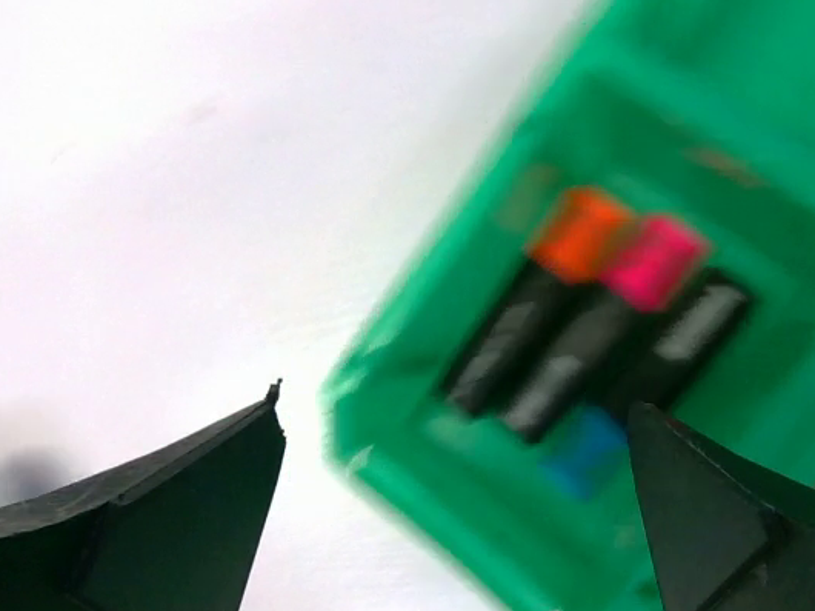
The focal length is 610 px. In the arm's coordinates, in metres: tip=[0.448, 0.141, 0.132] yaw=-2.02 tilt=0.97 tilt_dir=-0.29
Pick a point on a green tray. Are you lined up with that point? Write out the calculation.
Green tray: at (768, 110)
Where the gripper would land if lowered straight down: (519, 407)
Offset right in the picture: about 0.101 m
Offset up in the picture: about 0.121 m
Picture right, in the arm's axes = (cos(yaw), sin(yaw)) = (cos(-2.02), sin(-2.02)) = (-0.434, -0.901)
Picture up, in the arm's axes = (-sin(yaw), cos(yaw)) = (0.901, -0.434)
Move = offset right * picture right + offset up * picture up = 0.101 * (-0.434, -0.901) + 0.121 * (0.901, -0.434) = (0.065, -0.144) m
New position = tip + move = (0.448, 0.141) + (0.065, -0.144) = (0.513, -0.003) m
Distance to move = sqrt(0.065^2 + (-0.144)^2) = 0.158 m
Lined up (within 0.02 m)? 0.158 >= 0.02, so no
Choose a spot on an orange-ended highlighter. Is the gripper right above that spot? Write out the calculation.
Orange-ended highlighter: at (591, 225)
Where the gripper would land if lowered straight down: (519, 407)
Offset right in the picture: about 0.031 m
Offset up in the picture: about 0.070 m
Picture right, in the arm's axes = (cos(yaw), sin(yaw)) = (cos(-2.02), sin(-2.02)) = (-0.434, -0.901)
Picture up, in the arm's axes = (-sin(yaw), cos(yaw)) = (0.901, -0.434)
Move = offset right * picture right + offset up * picture up = 0.031 * (-0.434, -0.901) + 0.070 * (0.901, -0.434) = (0.050, -0.058) m
New position = tip + move = (0.448, 0.141) + (0.050, -0.058) = (0.498, 0.083) m
Distance to move = sqrt(0.050^2 + (-0.058)^2) = 0.077 m
Lined up (within 0.02 m)? 0.077 >= 0.02, so no
